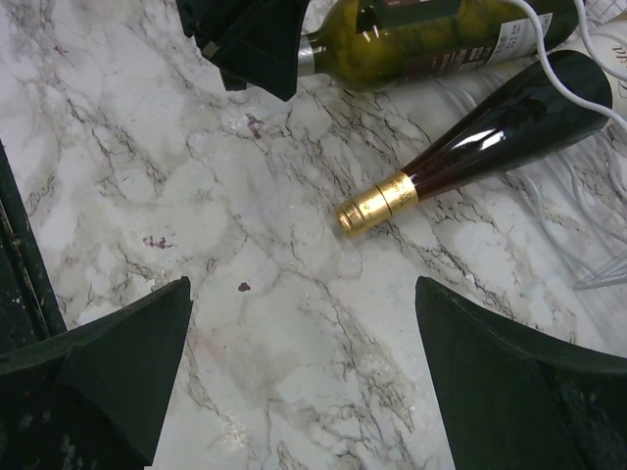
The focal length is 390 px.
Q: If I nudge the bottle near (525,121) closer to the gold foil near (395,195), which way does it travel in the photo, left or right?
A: left
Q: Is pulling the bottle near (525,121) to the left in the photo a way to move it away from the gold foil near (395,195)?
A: no
